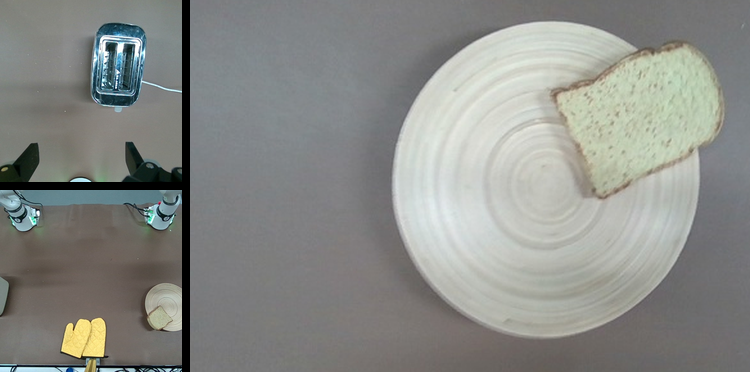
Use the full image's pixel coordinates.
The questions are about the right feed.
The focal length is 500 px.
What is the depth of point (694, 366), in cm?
60.6
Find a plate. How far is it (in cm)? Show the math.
Pixel: (498, 212)
Endpoints: (460, 53), (621, 314)
Size in the image = √((621 - 460)² + (314 - 53)²) = 307 px
Physical size ≈ 30.3 cm
Distance from the camera = focal length × physical size / size in the image = 500 × 30.3 / 307 = 49.3 cm
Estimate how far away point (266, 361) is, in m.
0.498
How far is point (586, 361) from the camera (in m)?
0.576
